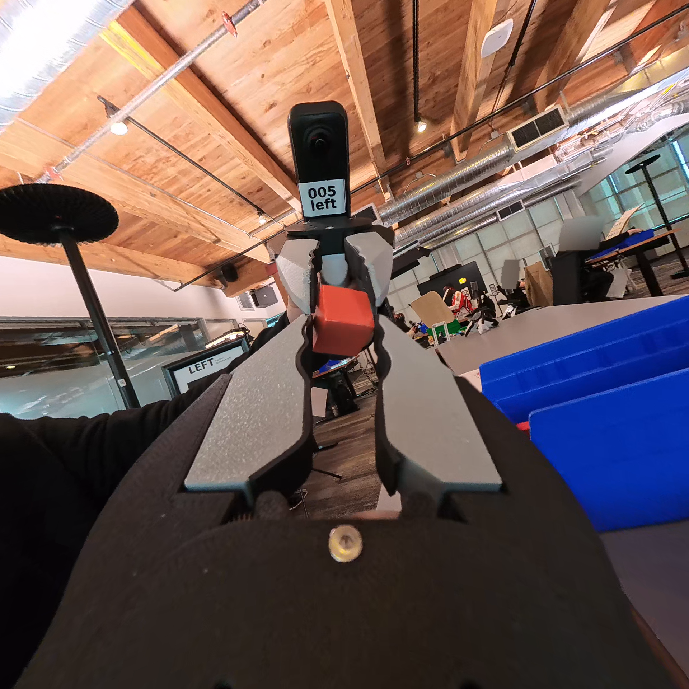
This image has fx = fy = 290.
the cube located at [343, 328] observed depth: 0.4 feet.
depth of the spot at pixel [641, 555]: 0.6 feet.
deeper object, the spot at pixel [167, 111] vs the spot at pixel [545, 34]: The spot at pixel [545, 34].
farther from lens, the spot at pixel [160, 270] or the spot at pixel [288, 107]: The spot at pixel [160, 270].
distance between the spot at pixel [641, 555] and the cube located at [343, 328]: 0.8 feet.
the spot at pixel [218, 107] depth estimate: 8.2 feet.
